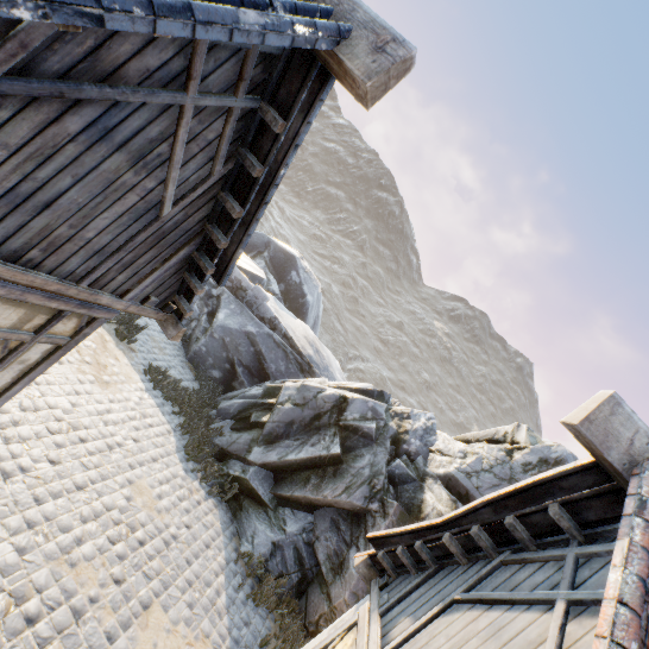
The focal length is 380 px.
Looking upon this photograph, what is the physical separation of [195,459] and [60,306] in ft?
21.8

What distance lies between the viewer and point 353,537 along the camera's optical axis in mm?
9010

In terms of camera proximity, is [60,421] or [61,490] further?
[60,421]

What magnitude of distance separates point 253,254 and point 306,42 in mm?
23065

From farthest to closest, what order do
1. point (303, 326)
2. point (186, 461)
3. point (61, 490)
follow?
point (303, 326), point (186, 461), point (61, 490)

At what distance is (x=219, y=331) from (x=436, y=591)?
430 inches

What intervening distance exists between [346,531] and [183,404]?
17.4 ft

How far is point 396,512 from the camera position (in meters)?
8.65

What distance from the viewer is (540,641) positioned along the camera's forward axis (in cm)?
250

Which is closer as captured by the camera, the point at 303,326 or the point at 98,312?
the point at 98,312

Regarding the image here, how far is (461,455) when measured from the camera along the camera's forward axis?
9.86m

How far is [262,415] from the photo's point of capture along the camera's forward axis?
435 inches

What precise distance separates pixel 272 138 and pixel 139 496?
21.9 feet

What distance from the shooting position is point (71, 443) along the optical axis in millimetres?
6423

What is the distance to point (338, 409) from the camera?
1083cm

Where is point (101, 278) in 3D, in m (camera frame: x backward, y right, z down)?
(-3.51, -2.06, -0.43)

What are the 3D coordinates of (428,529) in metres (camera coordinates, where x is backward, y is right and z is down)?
(-4.08, 1.09, 2.15)

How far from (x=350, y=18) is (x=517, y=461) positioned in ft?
33.1

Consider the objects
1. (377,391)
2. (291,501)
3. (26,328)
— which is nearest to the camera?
(26,328)

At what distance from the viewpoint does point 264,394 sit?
39.4 ft

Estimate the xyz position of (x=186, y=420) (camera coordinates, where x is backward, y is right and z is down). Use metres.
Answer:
(-9.69, -3.50, 2.40)

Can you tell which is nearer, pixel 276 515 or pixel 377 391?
pixel 276 515

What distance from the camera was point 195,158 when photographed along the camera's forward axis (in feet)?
10.0
